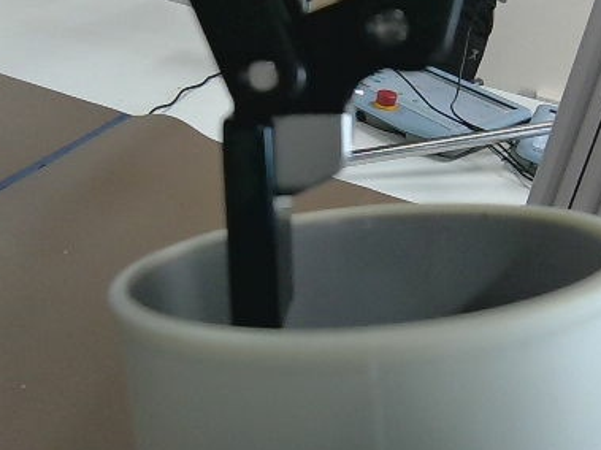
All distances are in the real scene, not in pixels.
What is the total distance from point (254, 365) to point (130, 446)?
29.7 centimetres

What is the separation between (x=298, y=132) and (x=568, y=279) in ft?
0.219

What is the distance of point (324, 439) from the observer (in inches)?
3.90

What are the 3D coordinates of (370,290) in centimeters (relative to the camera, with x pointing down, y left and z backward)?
(1.6, -1.7, -17.4)

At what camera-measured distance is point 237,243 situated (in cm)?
12.7

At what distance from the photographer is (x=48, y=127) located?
0.650 m

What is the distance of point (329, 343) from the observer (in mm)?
96

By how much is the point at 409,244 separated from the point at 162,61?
1017mm

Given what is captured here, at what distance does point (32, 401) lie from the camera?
0.386 metres

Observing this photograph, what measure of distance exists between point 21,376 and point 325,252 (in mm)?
285

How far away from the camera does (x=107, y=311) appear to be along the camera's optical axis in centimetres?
45.4

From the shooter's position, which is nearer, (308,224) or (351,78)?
(351,78)

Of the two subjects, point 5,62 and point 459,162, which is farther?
point 5,62

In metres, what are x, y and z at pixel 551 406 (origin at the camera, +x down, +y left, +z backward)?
(0.025, -0.034, -0.101)

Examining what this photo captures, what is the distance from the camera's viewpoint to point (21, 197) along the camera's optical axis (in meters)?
0.547

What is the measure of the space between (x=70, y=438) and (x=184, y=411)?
0.950ft

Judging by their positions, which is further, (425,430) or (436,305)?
(436,305)

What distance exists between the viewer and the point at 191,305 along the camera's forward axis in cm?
15.3

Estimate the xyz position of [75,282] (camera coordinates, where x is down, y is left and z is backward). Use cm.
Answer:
(3.6, 14.1, -47.2)

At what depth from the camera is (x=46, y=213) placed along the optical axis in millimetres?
536

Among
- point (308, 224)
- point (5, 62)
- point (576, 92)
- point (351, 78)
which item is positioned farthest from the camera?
point (5, 62)

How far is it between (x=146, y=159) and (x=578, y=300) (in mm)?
553

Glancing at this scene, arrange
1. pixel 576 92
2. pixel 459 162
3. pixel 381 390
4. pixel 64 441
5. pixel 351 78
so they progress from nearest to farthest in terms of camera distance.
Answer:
pixel 381 390 → pixel 351 78 → pixel 64 441 → pixel 576 92 → pixel 459 162
